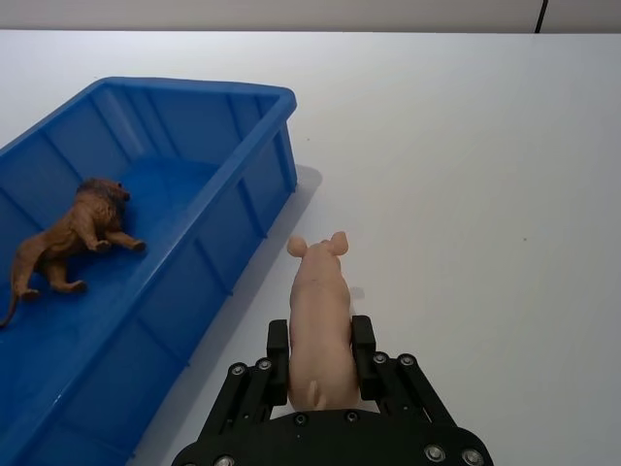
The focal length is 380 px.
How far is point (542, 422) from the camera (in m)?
0.170
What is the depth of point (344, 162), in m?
0.306
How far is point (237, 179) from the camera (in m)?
0.206
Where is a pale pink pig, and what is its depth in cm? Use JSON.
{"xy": [318, 292], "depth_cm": 16.8}
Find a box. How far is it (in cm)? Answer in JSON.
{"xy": [193, 88], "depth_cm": 27.2}
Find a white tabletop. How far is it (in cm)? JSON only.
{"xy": [466, 175], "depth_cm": 27.9}
